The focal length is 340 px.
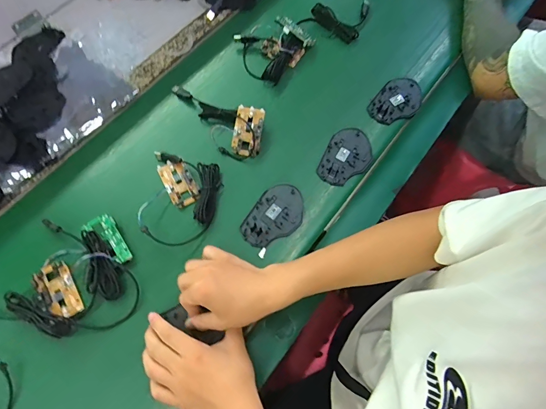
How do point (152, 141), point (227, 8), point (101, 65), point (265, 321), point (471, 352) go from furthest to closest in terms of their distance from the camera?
point (227, 8) → point (101, 65) → point (152, 141) → point (265, 321) → point (471, 352)

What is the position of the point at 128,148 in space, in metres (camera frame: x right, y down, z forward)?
(-0.243, -0.094, 0.585)

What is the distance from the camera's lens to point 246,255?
50.6 centimetres

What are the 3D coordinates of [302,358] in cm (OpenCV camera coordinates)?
(6.2, 31.9, 70.8)

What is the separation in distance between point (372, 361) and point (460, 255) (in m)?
0.28

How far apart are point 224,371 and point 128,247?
0.23m

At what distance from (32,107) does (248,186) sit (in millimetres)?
393

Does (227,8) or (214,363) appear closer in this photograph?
(214,363)

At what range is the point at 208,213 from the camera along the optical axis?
0.52 metres

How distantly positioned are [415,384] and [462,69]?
57.3 centimetres

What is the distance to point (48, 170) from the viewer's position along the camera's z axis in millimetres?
570

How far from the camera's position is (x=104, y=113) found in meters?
0.60

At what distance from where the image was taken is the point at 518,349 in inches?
8.88

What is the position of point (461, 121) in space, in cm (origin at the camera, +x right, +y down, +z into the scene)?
(49.5, -21.8, 89.2)

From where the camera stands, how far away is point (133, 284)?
19.18 inches

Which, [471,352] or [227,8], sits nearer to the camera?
[471,352]

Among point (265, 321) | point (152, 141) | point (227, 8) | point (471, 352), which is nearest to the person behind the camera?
point (471, 352)

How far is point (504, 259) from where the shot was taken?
0.954 feet

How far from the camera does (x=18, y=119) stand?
57.5 centimetres

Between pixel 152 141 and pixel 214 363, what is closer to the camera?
pixel 214 363

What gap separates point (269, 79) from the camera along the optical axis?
0.63 m

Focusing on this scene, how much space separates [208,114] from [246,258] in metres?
0.26

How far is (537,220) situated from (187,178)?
0.44m
